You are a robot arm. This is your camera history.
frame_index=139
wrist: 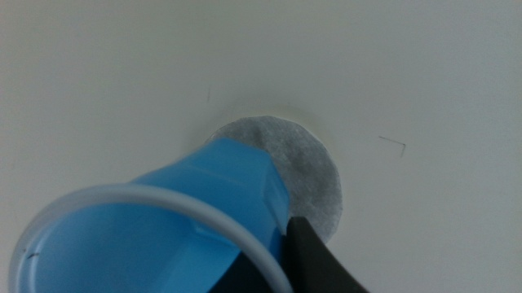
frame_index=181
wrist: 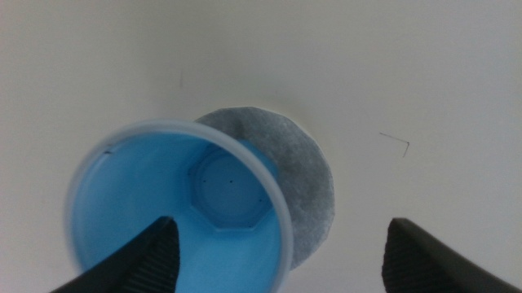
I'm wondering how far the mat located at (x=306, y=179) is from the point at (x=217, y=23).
approximately 3.5 in

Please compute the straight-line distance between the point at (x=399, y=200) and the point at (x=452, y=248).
approximately 1.4 in

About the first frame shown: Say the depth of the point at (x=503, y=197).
approximately 7.7 in

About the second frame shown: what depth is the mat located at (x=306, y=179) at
approximately 7.3 in

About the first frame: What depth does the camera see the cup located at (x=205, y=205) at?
approximately 5.8 in

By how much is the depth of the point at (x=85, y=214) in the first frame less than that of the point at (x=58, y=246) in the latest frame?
1.9 in

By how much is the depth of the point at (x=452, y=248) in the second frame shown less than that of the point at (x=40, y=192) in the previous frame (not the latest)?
1.8 in

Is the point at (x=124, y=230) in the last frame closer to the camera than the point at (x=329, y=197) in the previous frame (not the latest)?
yes

